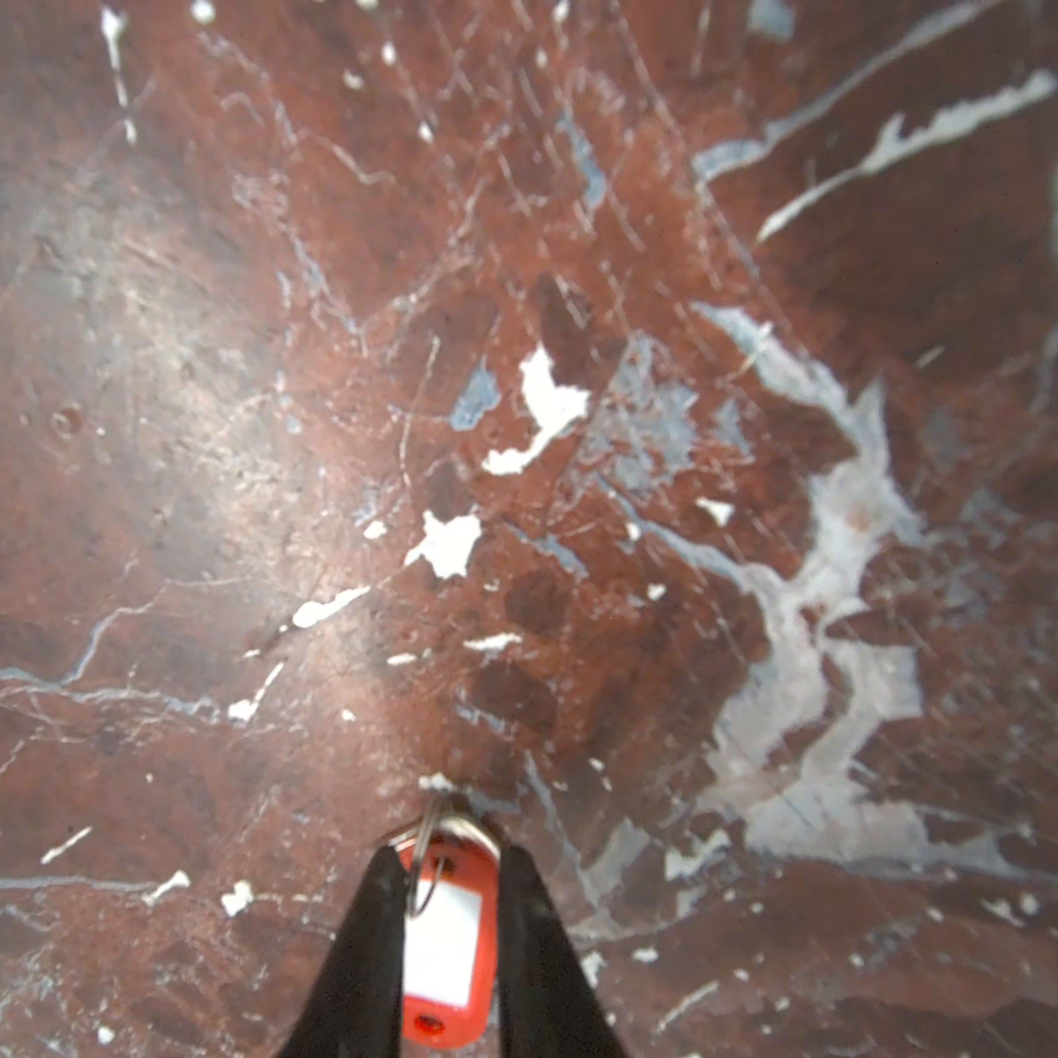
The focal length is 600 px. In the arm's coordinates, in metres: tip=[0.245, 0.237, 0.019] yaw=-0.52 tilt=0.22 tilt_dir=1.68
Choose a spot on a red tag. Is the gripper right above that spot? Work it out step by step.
Red tag: pixel (443, 924)
Where the gripper would land: (443, 825)
Gap right in the image ≈ 0.001 m
Gap up in the image ≈ -0.019 m
Image right, in the arm's axes = (cos(yaw), sin(yaw)) = (cos(-0.52), sin(-0.52)) = (0.868, -0.497)
Image up, in the arm's axes = (-sin(yaw), cos(yaw)) = (0.497, 0.868)
Move = gap right × image right + gap up × image up = 0.001 × (0.868, -0.497) + (-0.019) × (0.497, 0.868) = (-0.009, -0.017) m
New position = tip + move = (0.245, 0.237) + (-0.009, -0.017) = (0.236, 0.220) m
Length of the move = √((-0.009)² + (-0.017)²) = 0.019 m
Lined up (within 0.02 m)? 0.019 < 0.02, so yes
